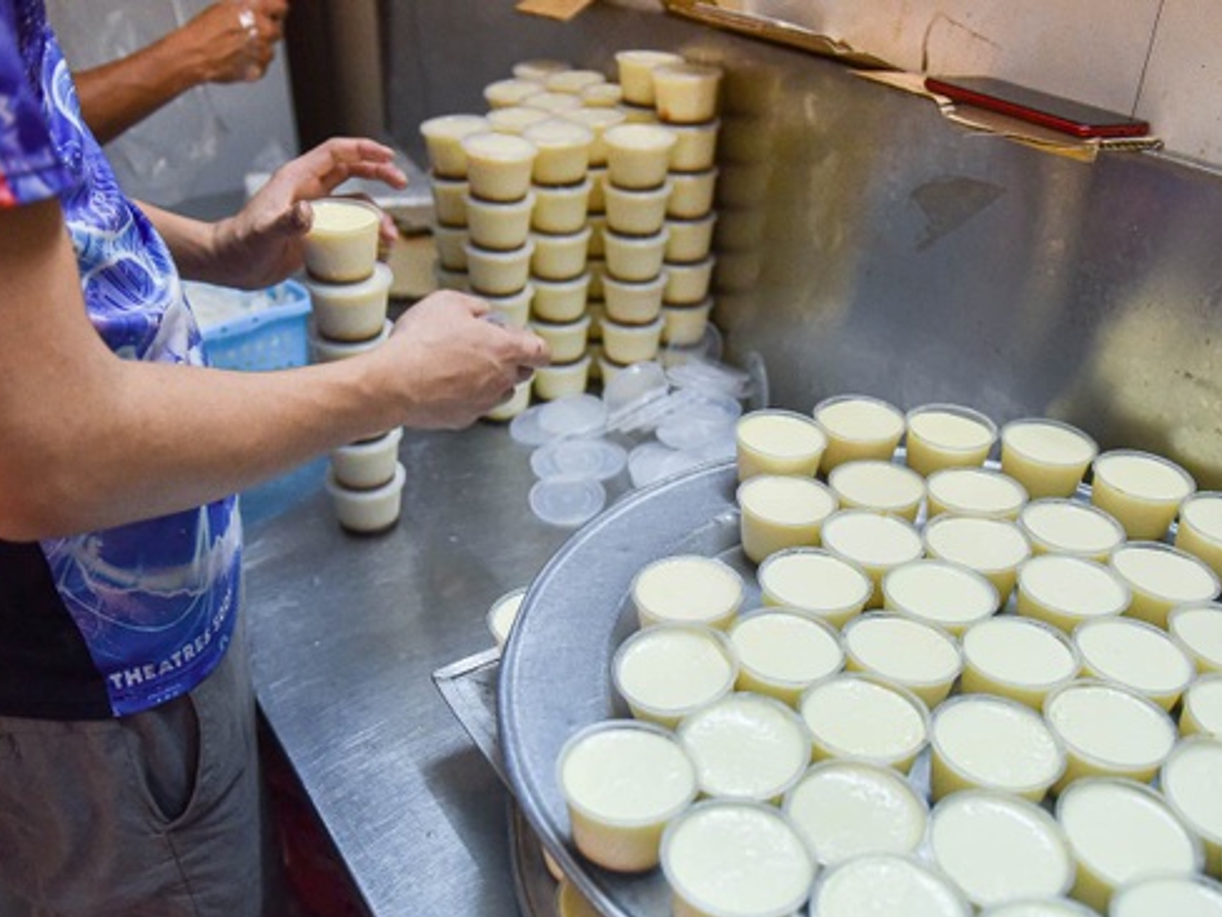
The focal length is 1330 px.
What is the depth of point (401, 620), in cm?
91.9
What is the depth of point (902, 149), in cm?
91.7
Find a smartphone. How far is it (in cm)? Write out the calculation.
Position in the image: (1037, 106)
Edges: (925, 81), (1145, 134)
Span in the image = √((1145 - 925)² + (134 - 81)²) = 226 px
True span ≈ 13.6 cm
Depth = focal length × true span / span in the image = 1330 × 13.6 / 226 = 80.0 cm
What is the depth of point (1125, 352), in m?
0.840
